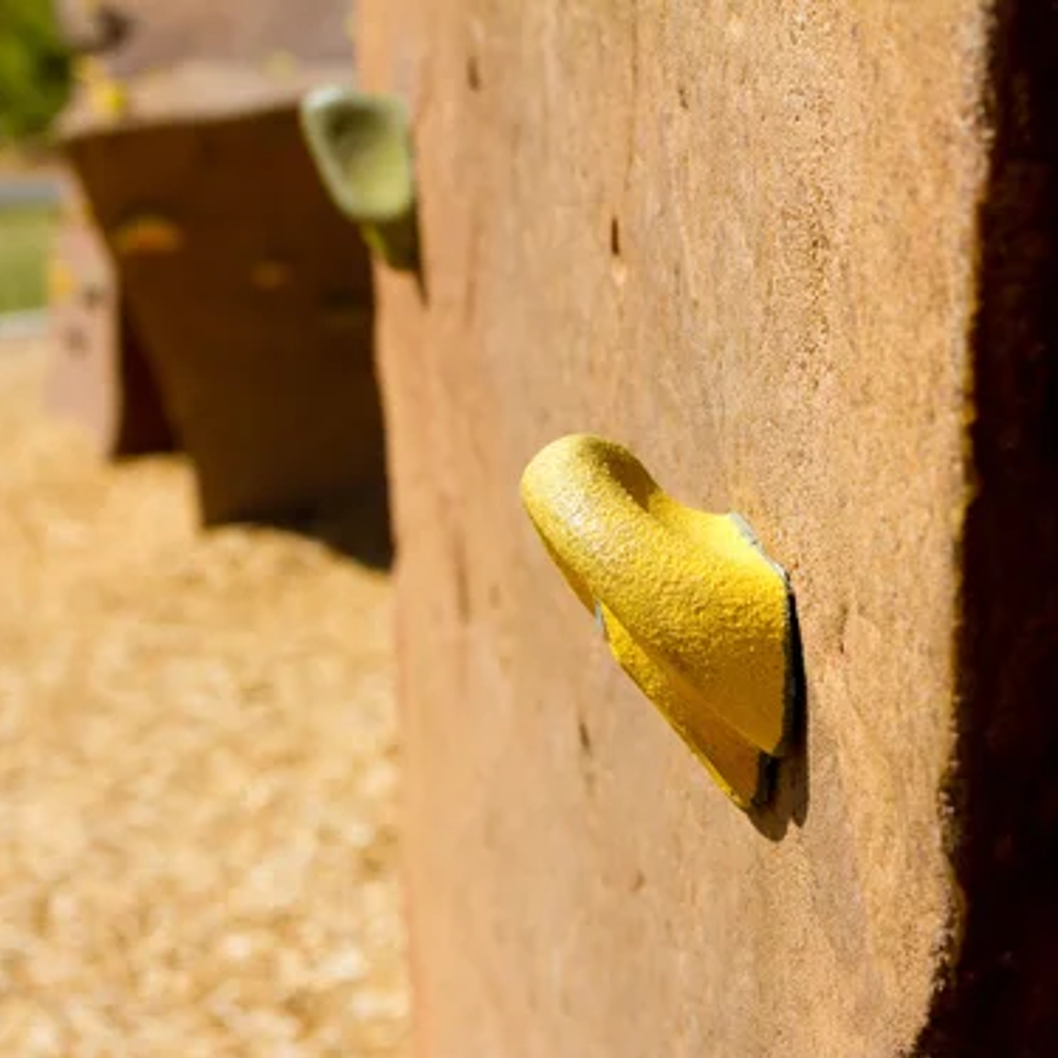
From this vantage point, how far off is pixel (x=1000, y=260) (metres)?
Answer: Somewhere near 0.676 m.
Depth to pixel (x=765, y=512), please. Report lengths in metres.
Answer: Roughly 0.832 m from the viewpoint.
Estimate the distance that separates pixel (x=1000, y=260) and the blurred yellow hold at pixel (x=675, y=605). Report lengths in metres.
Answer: Best guess: 0.170 m.
